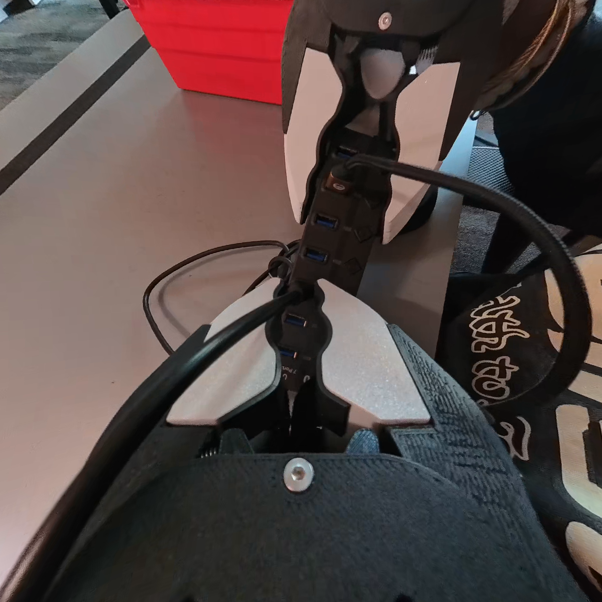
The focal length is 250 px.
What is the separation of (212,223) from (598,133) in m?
0.348

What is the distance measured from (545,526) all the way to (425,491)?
15.4cm

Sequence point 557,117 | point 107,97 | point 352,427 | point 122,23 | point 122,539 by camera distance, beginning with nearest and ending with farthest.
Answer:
point 122,539 < point 352,427 < point 557,117 < point 107,97 < point 122,23

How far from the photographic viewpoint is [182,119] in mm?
359

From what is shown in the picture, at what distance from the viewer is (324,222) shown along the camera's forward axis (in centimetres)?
16.0

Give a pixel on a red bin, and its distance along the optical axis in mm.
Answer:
[224, 49], 300 mm

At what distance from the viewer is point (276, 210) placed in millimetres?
267

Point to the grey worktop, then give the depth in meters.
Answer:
(97, 202), 0.311 meters

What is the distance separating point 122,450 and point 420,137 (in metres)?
0.179

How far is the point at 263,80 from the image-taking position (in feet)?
1.040

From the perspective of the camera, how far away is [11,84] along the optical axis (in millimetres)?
2208

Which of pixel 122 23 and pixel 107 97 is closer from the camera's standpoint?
pixel 107 97

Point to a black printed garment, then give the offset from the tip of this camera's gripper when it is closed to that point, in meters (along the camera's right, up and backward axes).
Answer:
(508, 365), offset (0.154, -0.057, -0.043)

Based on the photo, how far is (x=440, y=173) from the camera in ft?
0.328

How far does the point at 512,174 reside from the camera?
0.273 meters

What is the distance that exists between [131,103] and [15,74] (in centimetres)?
344.8

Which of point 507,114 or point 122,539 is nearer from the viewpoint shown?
point 122,539

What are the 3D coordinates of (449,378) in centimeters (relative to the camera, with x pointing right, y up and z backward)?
(4.3, -2.3, -7.3)

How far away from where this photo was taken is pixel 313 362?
0.545 feet

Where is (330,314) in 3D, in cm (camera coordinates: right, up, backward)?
(1.1, -0.5, -10.0)
